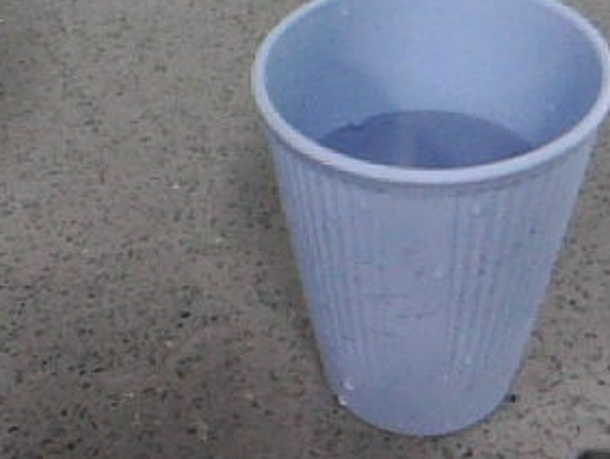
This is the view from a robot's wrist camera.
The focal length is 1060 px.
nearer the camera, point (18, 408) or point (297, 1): point (18, 408)
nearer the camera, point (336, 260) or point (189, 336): point (336, 260)
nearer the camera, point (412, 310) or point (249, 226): point (412, 310)
